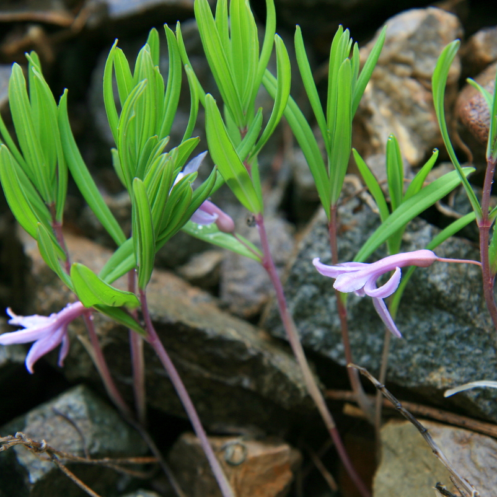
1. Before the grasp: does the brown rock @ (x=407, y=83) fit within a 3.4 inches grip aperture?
Yes
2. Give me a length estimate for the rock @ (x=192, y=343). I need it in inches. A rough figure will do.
4
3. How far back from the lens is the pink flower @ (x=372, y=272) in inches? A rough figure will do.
5
